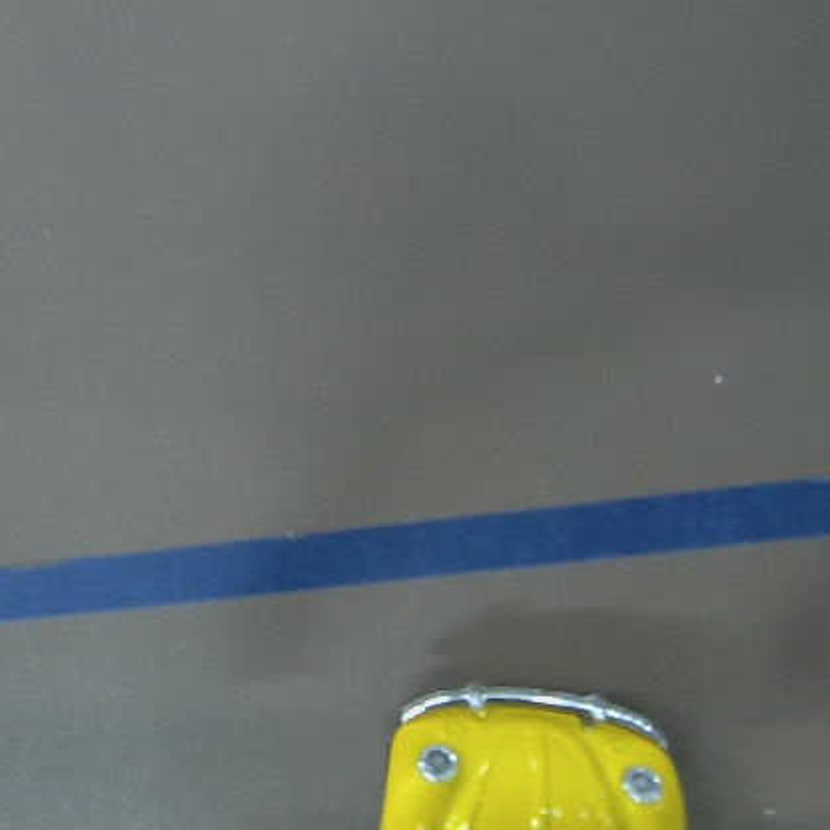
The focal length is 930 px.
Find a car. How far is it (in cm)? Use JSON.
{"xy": [485, 759], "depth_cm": 14.5}
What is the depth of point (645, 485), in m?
0.155
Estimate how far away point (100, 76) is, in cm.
14.9
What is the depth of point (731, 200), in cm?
14.7
